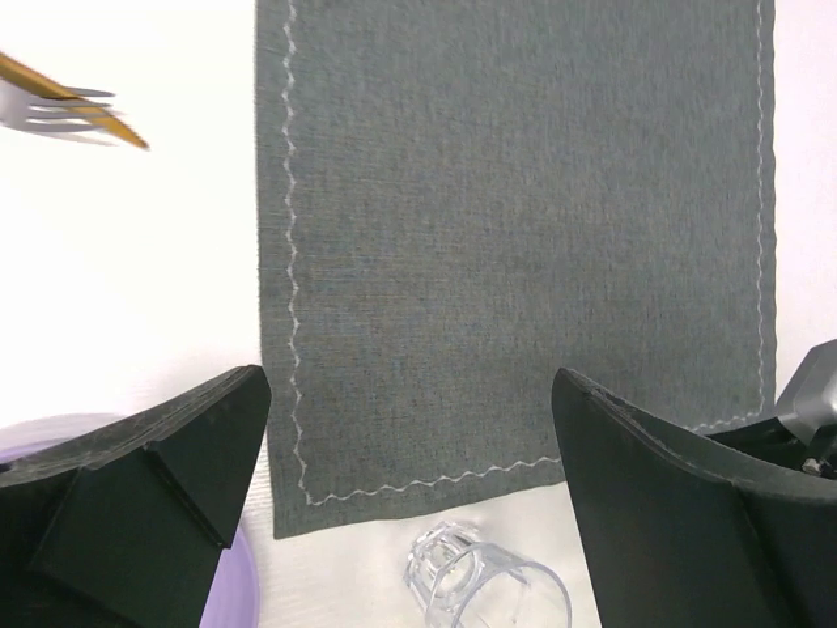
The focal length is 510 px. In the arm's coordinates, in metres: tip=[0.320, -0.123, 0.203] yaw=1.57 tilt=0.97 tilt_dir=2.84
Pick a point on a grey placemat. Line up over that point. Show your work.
Grey placemat: at (518, 190)
Where the gripper would land: (298, 348)
Offset right in the picture: about 0.164 m
Offset up in the picture: about 0.120 m
Picture right, in the arm's axes = (cos(yaw), sin(yaw)) = (cos(1.57), sin(1.57)) = (0.001, 1.000)
Picture up, in the arm's axes = (-sin(yaw), cos(yaw)) = (-1.000, 0.001)
Move = offset right * picture right + offset up * picture up = 0.164 * (0.001, 1.000) + 0.120 * (-1.000, 0.001) = (-0.120, 0.164) m
Target = tip + move = (0.320, -0.123) + (-0.120, 0.164) = (0.200, 0.041) m
Distance to move = sqrt((-0.120)^2 + 0.164^2) = 0.203 m
Lined up before moving (within 0.02 m)? 0.203 >= 0.02, so no
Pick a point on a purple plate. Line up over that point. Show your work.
Purple plate: at (230, 607)
Where the gripper would land: (298, 348)
Offset right in the picture: about -0.040 m
Offset up in the picture: about -0.155 m
Picture right, in the arm's axes = (cos(yaw), sin(yaw)) = (cos(1.57), sin(1.57)) = (0.001, 1.000)
Picture up, in the arm's axes = (-sin(yaw), cos(yaw)) = (-1.000, 0.001)
Move = offset right * picture right + offset up * picture up = -0.040 * (0.001, 1.000) + (-0.155) * (-1.000, 0.001) = (0.155, -0.040) m
Target = tip + move = (0.320, -0.123) + (0.155, -0.040) = (0.475, -0.163) m
Distance to move = sqrt(0.155^2 + (-0.040)^2) = 0.160 m
Lined up before moving (within 0.02 m)? 0.160 >= 0.02, so no
